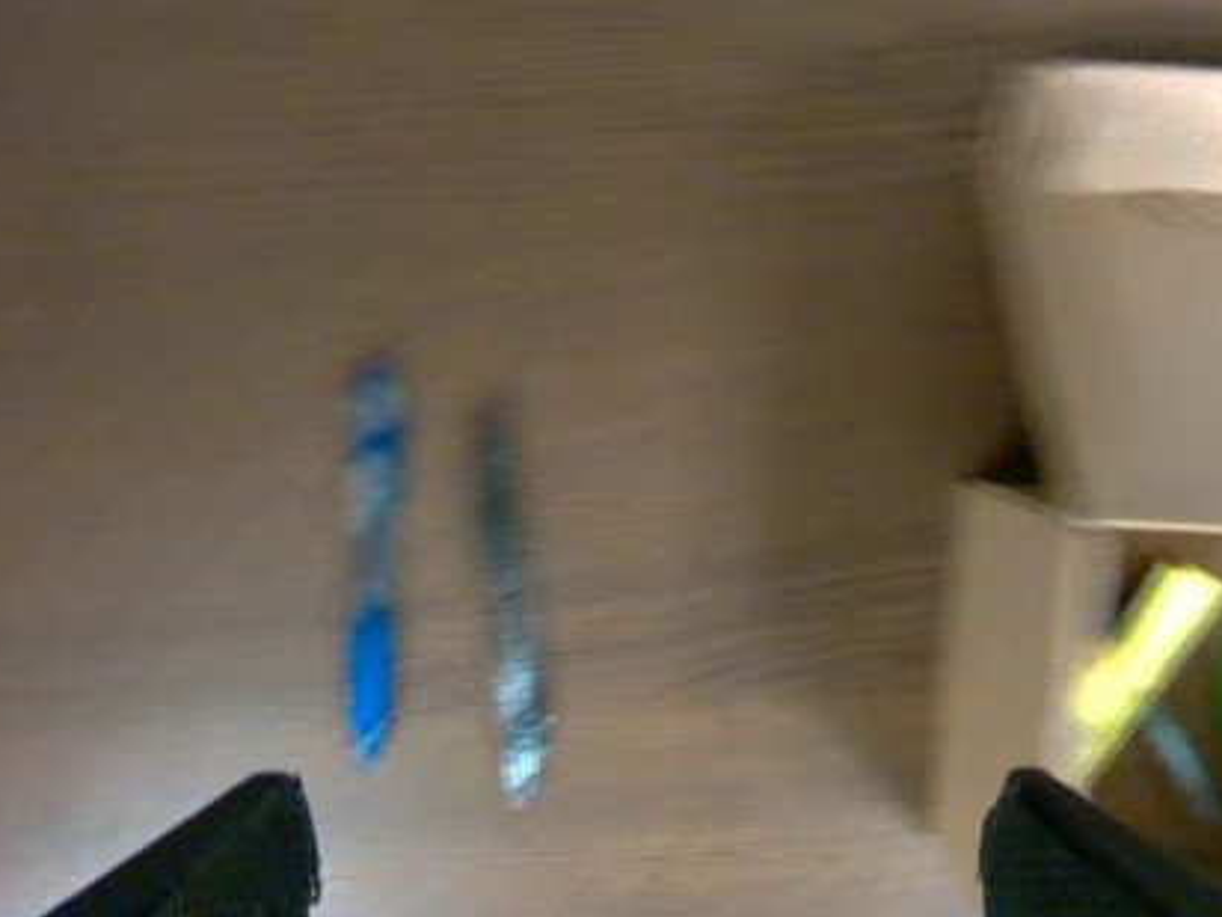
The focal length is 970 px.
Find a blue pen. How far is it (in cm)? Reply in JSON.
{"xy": [378, 405], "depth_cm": 33.9}
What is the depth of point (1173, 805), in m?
0.35
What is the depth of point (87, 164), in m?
0.33
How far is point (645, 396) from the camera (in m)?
0.34
